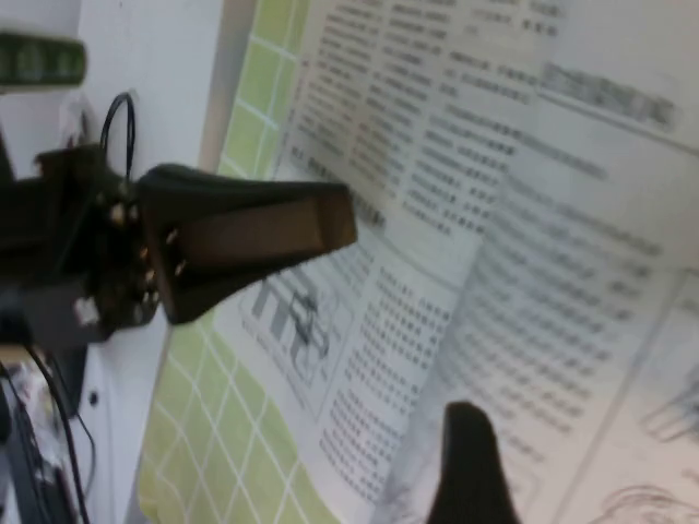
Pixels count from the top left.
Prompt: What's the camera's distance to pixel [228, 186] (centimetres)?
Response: Approximately 24.3 centimetres.

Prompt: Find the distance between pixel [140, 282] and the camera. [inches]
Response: The depth is 9.3 inches.

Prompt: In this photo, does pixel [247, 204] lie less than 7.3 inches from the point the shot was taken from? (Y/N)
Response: N

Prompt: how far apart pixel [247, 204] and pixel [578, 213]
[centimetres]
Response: They're about 11.7 centimetres apart.

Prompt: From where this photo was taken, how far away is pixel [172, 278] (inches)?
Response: Somewhere near 9.4 inches.

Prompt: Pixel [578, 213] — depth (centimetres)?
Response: It's roughly 17.7 centimetres from the lens.

